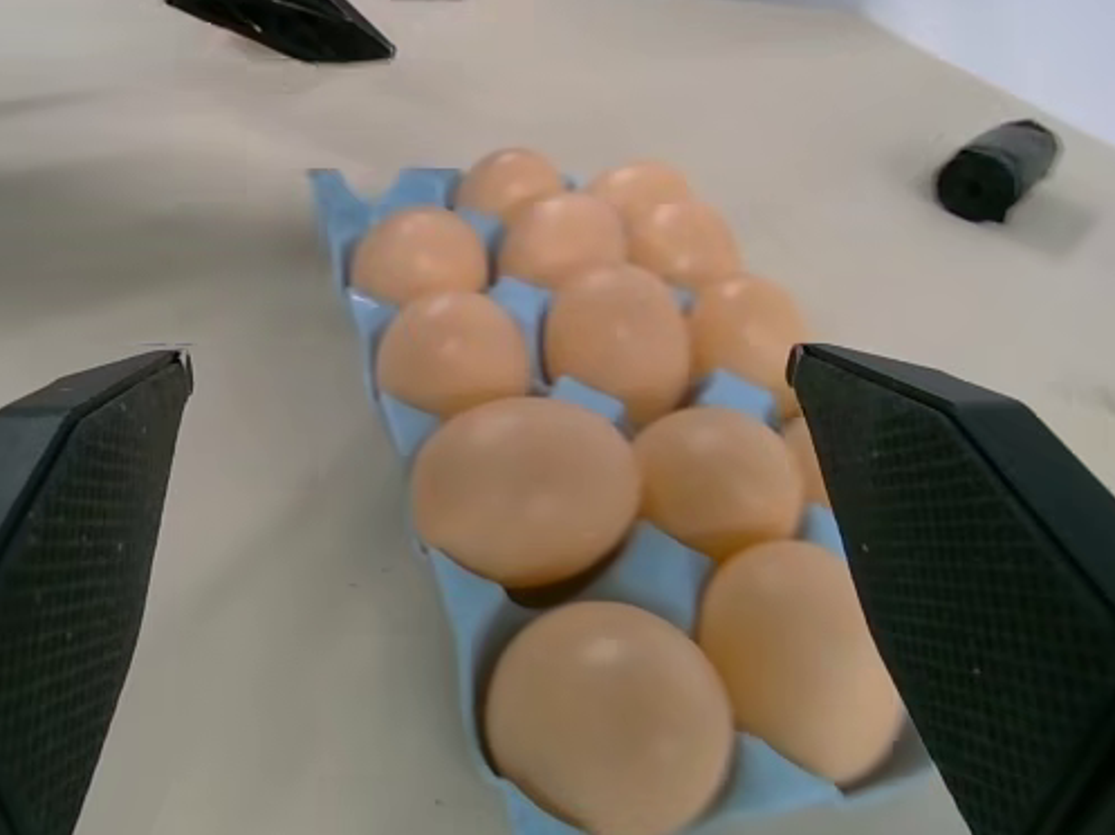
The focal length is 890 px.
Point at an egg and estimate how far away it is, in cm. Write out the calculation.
Pixel: (604, 708)
Opposite edges: (505, 649), (718, 791)
Span in the image = √((718 − 505)² + (791 − 649)²) = 256 px
True span ≈ 4.6 cm
Distance = focal length × true span ÷ span in the image = 890 × 4.6 ÷ 256 = 16.0 cm
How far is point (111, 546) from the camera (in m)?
0.078
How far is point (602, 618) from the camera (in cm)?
17.5
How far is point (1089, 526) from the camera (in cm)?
6.3
